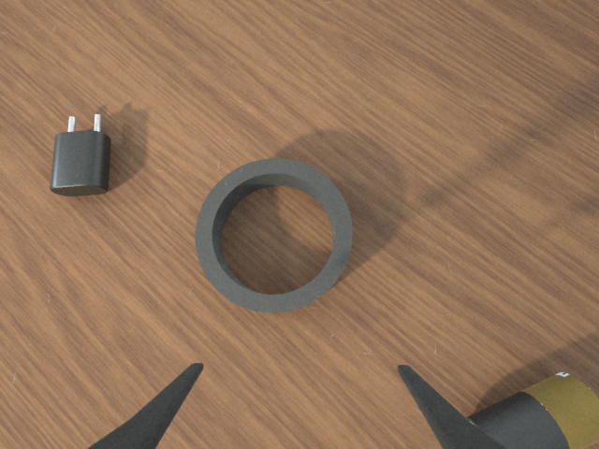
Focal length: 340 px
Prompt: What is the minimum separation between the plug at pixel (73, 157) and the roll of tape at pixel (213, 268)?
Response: 7.5 centimeters

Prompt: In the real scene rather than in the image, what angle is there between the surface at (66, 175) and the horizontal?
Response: 0°

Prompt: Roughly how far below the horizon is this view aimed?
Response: 77°

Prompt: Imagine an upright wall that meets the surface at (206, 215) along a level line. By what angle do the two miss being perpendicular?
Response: 0°

